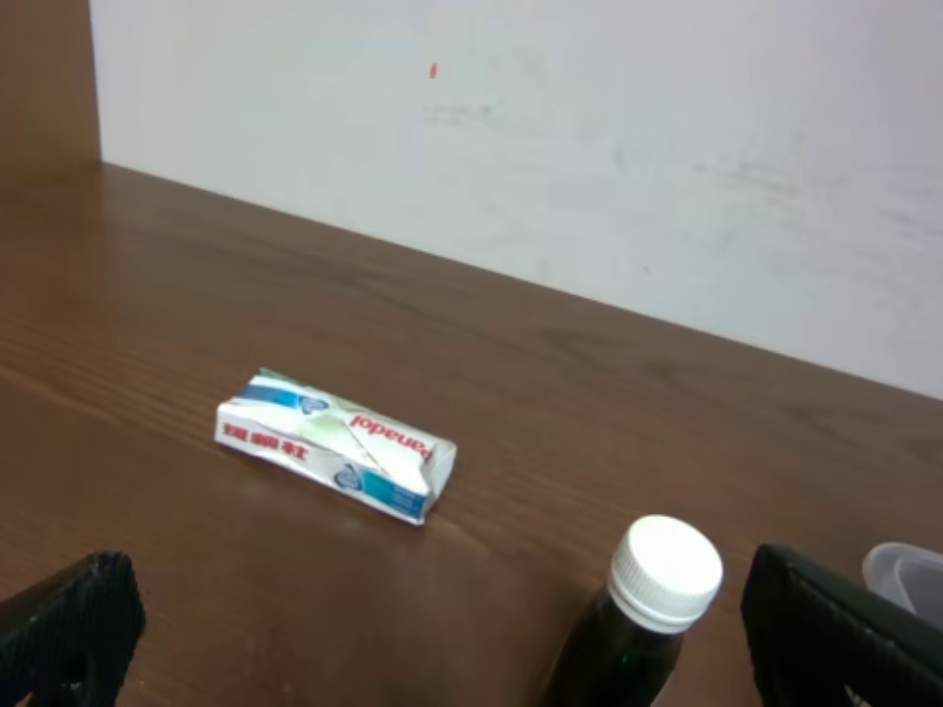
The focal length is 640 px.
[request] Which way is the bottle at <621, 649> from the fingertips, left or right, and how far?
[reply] Close to 0.059m right.
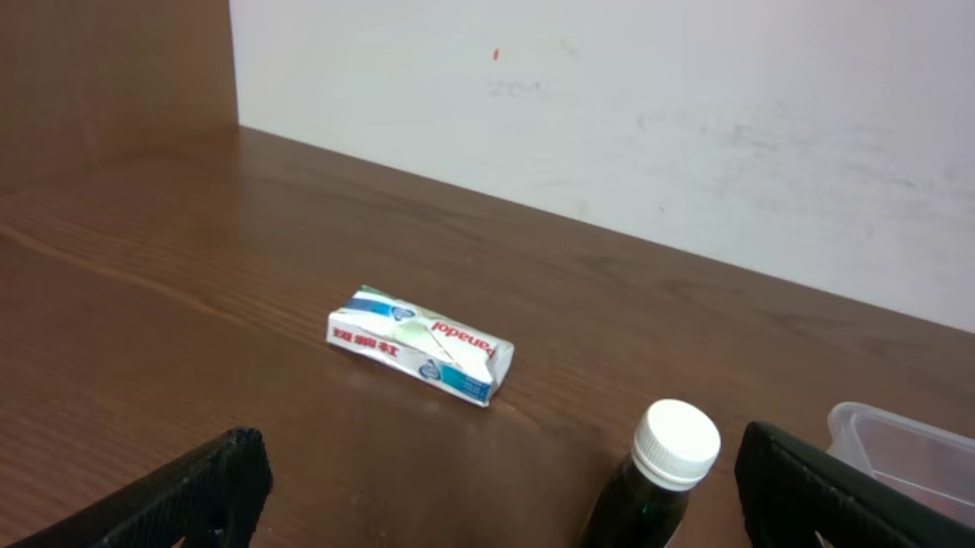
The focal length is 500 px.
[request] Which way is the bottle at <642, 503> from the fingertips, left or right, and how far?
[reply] Close to 0.059m right.
